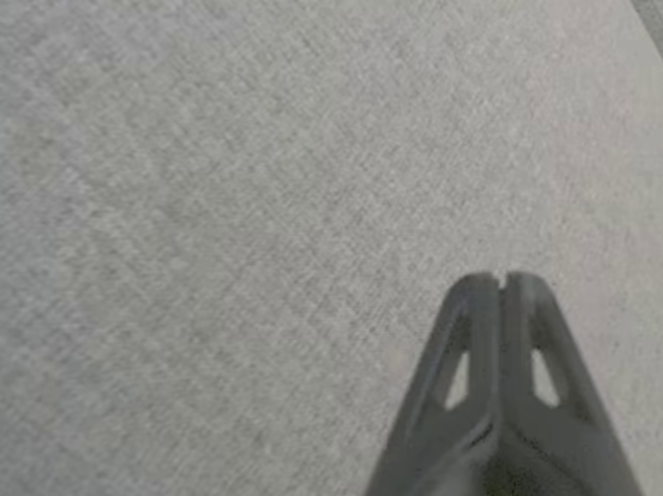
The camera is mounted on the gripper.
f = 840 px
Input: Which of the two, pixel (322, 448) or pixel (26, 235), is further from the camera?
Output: Probably pixel (322, 448).
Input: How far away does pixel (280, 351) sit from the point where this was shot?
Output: Its depth is about 16.7 cm.
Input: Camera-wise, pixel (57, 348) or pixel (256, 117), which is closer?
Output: It's pixel (57, 348).
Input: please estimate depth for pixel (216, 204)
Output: Depth: 16.6 cm.
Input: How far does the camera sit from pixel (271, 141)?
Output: Estimated at 17.9 cm.
